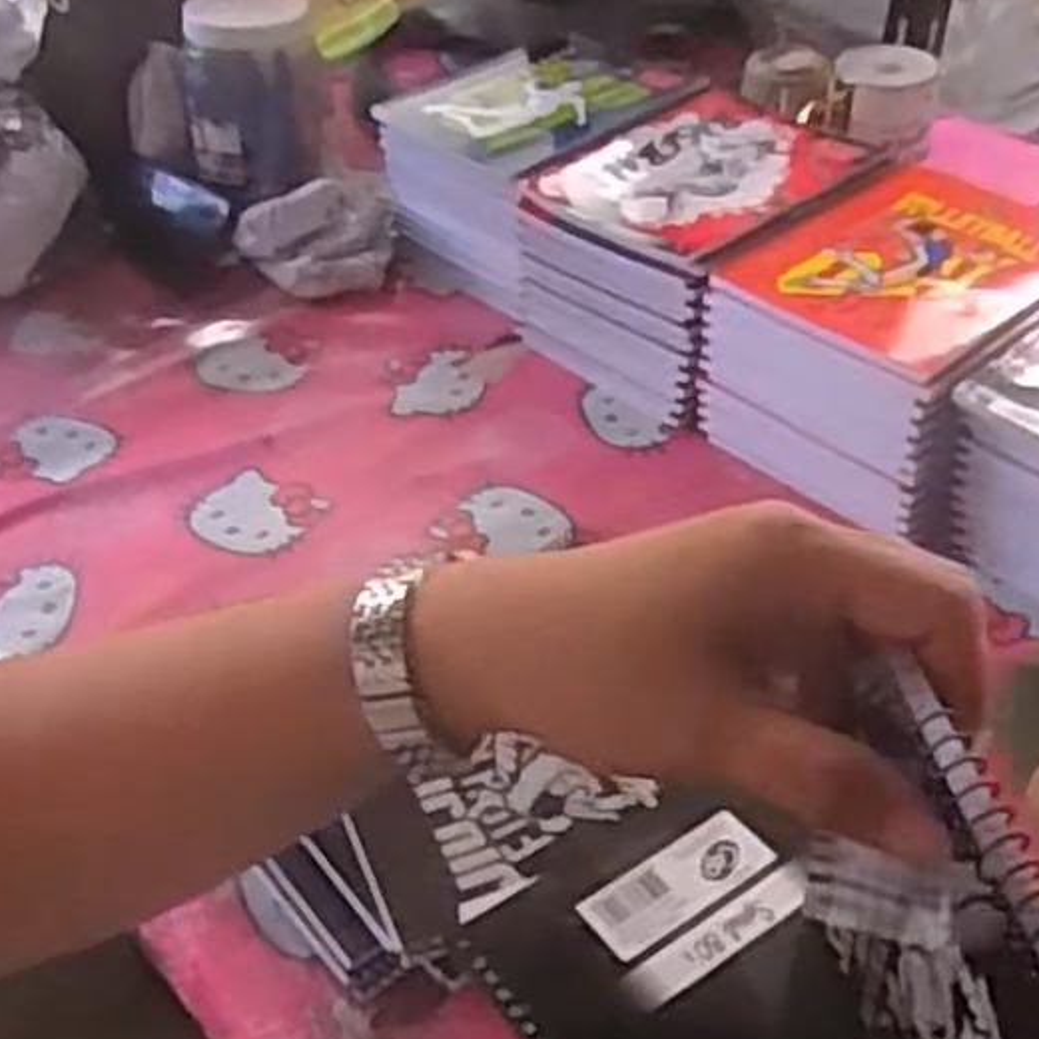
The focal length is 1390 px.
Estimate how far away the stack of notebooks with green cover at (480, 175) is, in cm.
104.1
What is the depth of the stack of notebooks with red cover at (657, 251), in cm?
94.5
